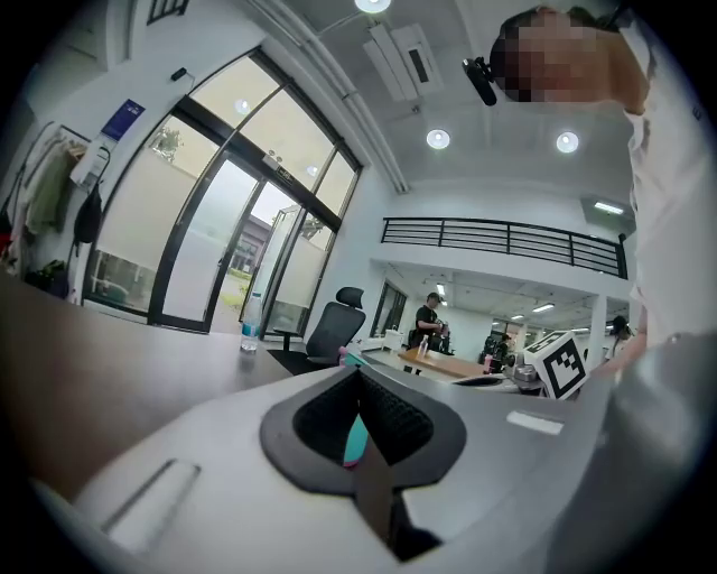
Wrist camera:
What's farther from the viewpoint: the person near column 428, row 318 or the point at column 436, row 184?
point at column 436, row 184
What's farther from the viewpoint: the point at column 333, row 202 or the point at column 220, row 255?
point at column 333, row 202
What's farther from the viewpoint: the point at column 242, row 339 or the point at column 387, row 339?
point at column 387, row 339
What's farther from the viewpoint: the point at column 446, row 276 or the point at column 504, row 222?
point at column 446, row 276
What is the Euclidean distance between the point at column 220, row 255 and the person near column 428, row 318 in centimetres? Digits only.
298
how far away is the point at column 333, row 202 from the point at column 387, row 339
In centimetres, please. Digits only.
514
